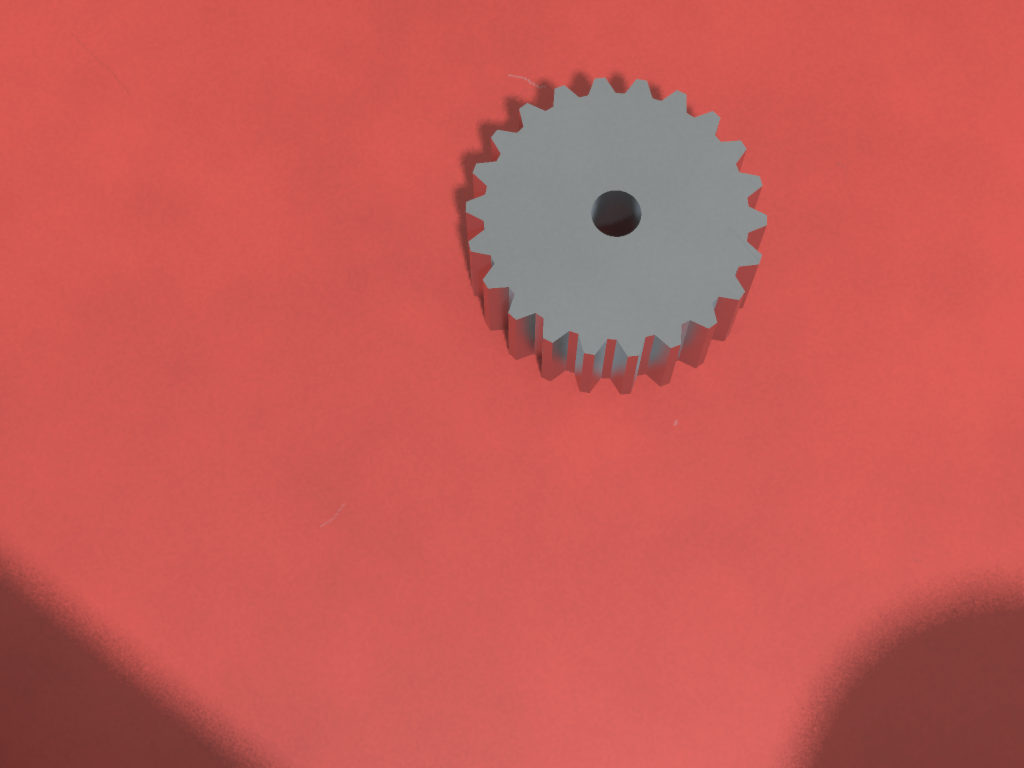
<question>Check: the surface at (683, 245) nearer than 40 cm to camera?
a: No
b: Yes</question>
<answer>b: Yes</answer>
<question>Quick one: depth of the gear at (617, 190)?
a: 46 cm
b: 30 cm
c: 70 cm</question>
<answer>b: 30 cm</answer>
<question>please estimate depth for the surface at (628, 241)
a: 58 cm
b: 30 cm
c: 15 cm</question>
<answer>b: 30 cm</answer>
